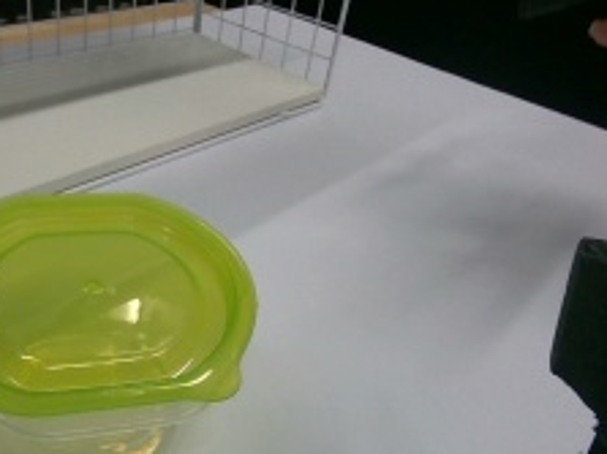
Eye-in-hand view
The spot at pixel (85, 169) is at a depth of 32.3 cm.
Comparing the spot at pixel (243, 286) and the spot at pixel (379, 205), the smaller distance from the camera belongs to the spot at pixel (243, 286).
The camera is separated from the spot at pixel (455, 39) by 78.7 cm.
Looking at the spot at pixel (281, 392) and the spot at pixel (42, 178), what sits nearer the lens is the spot at pixel (281, 392).
